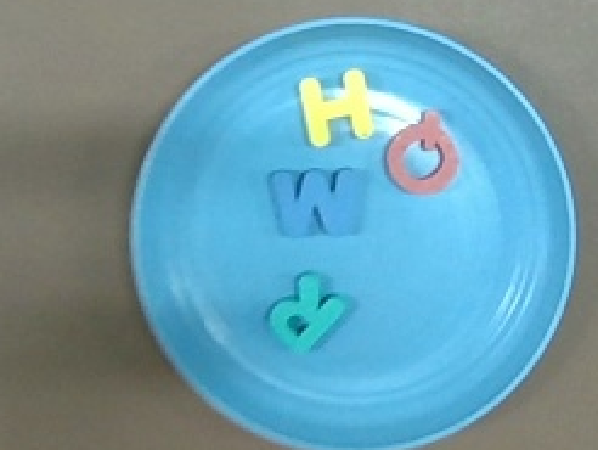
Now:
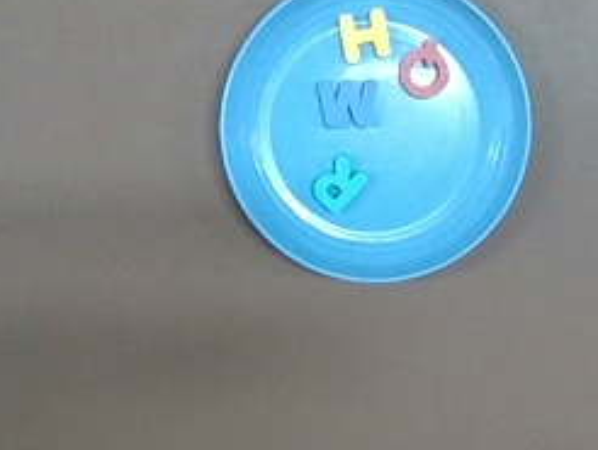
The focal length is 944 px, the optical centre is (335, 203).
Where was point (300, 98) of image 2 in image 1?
[245, 196]
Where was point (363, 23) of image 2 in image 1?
[334, 90]
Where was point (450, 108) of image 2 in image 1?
[461, 206]
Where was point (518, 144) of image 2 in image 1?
[558, 261]
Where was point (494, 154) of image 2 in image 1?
[523, 273]
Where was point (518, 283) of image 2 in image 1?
[557, 444]
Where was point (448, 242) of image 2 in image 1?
[458, 396]
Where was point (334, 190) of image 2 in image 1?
[297, 324]
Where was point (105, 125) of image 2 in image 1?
out of view
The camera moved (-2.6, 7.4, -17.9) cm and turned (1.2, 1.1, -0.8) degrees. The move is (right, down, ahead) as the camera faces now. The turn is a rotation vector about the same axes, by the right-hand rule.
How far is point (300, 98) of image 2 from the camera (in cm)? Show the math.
Same point in image 1: (245, 196)
Lens distortion: small
With the camera's turn undone = (245, 196) rotated by (-1.2, -1.1, 0.8) degrees = (227, 214)
Disparity in y = 214 - 98 = 116 px
Pixels from centre = 214 - 203 = 11 px
Depth = (focal length * move down - pixels from centre * move ahead) / disparity = (944 * 7.4 - 11 * (-17.9)) / 116 = (6985.6 - (-196.9)) / 116 = 7182.5 / 116 = 61.9 cm
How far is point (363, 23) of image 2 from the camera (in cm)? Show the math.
Same point in image 1: (334, 90)
Lens distortion: small
With the camera's turn undone = (334, 90) rotated by (-1.2, -1.1, 0.8) degrees = (317, 110)
Disparity in y = 110 - 23 = 87 px
Pixels from centre = 110 - 203 = -93 px
Depth = (focal length * move down - pixels from centre * move ahead) / disparity = (944 * 7.4 - (-93) * (-17.9)) / 87 = (6985.6 - 1664.7) / 87 = 5320.9 / 87 = 61.2 cm
